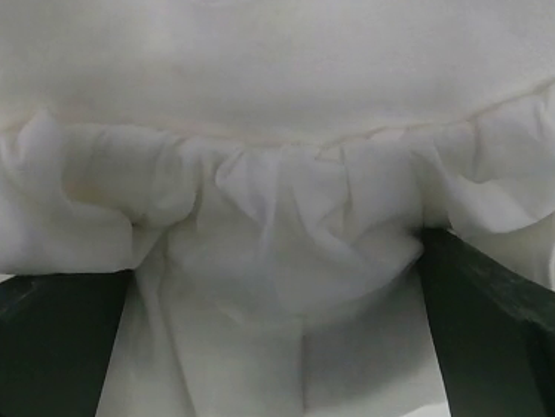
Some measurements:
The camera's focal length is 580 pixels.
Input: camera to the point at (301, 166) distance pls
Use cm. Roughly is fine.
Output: 12
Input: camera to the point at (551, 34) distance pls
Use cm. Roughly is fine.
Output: 11
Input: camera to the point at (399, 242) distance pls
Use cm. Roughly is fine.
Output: 13
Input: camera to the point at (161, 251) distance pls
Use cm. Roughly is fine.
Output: 13
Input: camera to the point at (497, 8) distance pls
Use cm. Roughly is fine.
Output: 11
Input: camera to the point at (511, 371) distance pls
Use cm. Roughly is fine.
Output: 9
